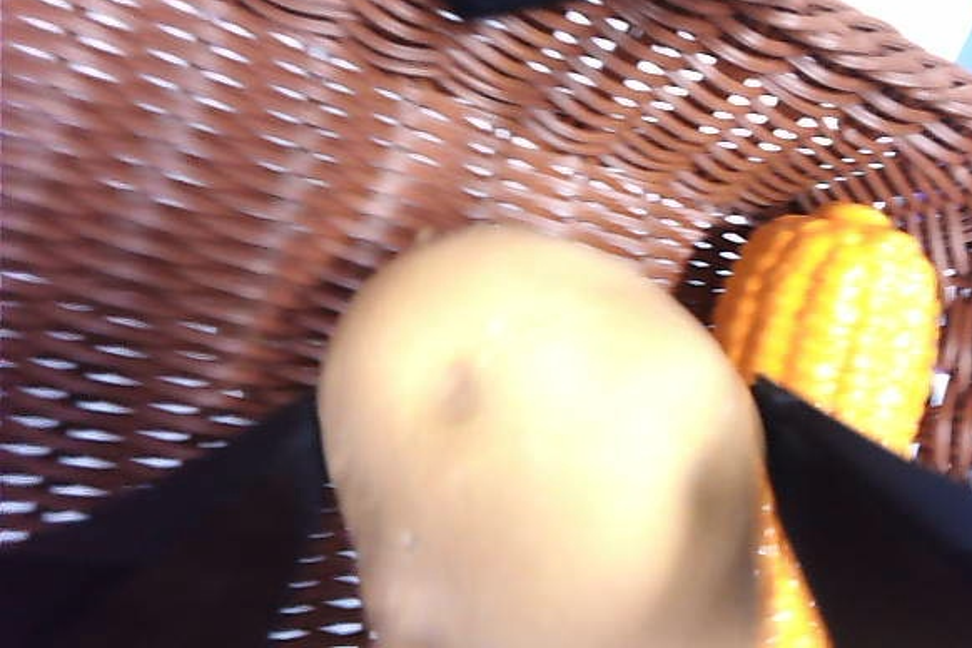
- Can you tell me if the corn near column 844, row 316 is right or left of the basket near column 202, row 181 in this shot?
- Right
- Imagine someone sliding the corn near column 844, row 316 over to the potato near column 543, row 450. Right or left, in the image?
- Left
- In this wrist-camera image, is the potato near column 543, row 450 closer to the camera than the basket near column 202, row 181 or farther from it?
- Closer
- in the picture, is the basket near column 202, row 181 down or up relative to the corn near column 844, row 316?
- Up
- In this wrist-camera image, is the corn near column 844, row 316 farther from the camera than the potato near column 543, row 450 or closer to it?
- Farther
